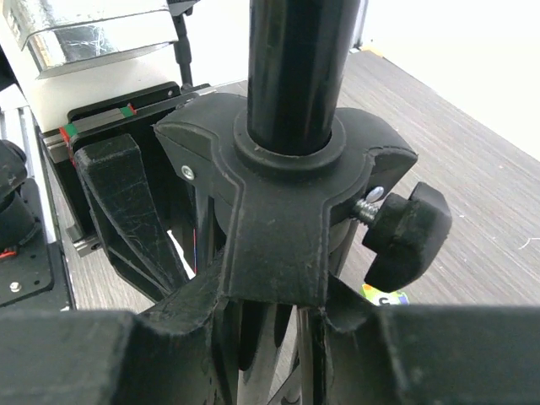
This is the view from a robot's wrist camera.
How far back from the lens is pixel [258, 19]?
8.0 cm
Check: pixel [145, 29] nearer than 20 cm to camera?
yes
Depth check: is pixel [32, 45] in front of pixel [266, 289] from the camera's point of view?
no
